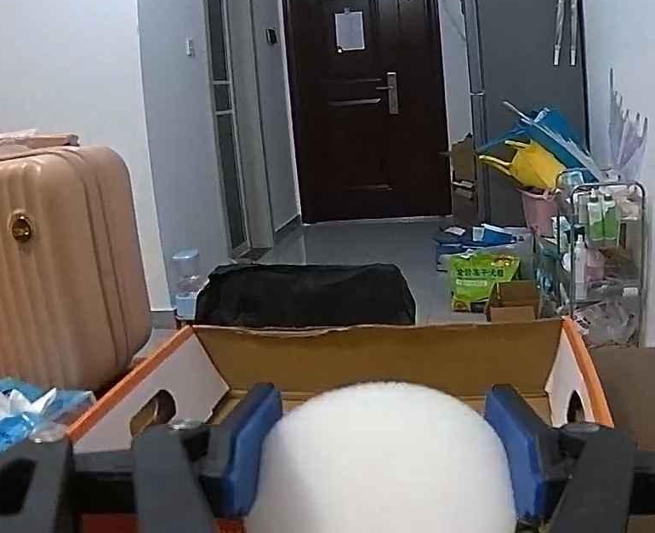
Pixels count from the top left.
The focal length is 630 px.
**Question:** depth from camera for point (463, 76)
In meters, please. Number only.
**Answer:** 4.49

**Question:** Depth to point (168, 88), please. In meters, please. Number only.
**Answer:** 2.95

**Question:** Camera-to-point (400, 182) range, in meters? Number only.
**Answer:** 4.80

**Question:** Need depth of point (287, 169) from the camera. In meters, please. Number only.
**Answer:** 4.74

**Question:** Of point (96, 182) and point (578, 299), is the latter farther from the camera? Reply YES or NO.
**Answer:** YES

